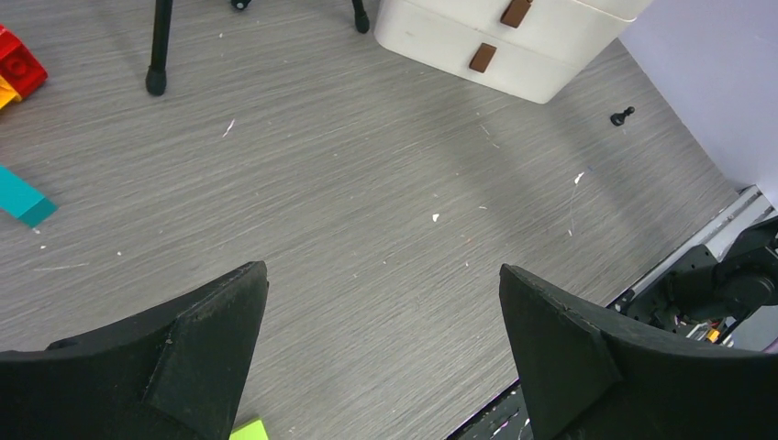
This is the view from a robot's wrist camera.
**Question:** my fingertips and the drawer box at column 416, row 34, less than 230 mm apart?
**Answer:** No

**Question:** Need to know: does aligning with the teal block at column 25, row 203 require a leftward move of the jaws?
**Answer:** Yes

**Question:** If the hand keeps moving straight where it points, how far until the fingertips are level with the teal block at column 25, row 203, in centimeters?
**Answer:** 12.9

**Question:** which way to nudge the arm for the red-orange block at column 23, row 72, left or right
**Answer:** left

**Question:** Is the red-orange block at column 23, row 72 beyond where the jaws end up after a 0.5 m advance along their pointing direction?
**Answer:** No

